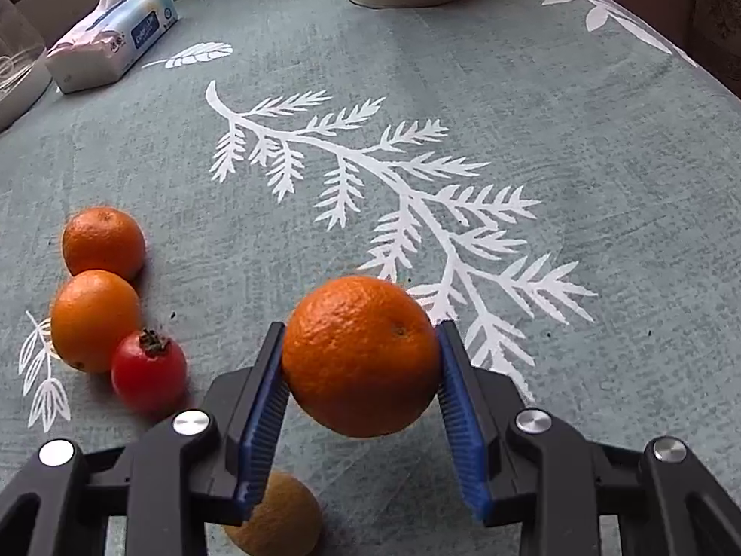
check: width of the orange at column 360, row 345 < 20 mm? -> no
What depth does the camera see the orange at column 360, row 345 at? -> About 95 mm.
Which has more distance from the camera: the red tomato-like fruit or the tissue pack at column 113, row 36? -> The tissue pack, it's more distant.
